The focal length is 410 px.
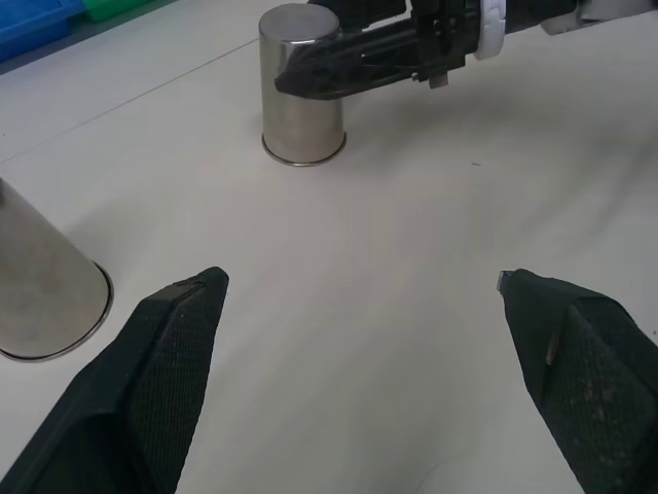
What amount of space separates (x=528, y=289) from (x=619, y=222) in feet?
0.693

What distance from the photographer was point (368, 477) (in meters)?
0.170

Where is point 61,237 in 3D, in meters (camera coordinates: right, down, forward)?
(-0.126, -0.005, 0.189)

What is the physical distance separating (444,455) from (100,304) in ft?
0.604

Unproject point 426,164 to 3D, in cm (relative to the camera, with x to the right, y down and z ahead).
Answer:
(6.6, -5.7, 27.5)

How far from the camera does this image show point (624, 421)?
2.37 inches

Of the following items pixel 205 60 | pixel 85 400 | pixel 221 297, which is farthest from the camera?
pixel 205 60

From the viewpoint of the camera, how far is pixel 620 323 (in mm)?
68

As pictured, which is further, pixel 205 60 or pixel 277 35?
pixel 205 60

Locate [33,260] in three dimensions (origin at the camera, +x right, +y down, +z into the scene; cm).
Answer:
(-12.4, 0.5, 16.8)

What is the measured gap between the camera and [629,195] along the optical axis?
260 millimetres

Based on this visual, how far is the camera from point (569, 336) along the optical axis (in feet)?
0.238

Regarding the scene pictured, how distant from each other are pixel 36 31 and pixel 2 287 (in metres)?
0.297

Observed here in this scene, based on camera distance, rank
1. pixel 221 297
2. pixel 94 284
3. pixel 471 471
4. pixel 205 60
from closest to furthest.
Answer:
pixel 221 297
pixel 471 471
pixel 94 284
pixel 205 60

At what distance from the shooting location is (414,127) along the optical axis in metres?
0.294

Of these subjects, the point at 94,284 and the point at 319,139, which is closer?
the point at 94,284

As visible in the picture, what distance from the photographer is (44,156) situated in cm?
28.0

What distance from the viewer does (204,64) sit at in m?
0.346

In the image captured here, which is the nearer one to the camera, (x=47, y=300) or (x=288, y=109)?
(x=47, y=300)

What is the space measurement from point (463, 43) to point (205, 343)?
185mm

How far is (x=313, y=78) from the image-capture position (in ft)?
0.682

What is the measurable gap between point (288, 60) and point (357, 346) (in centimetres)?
15.8
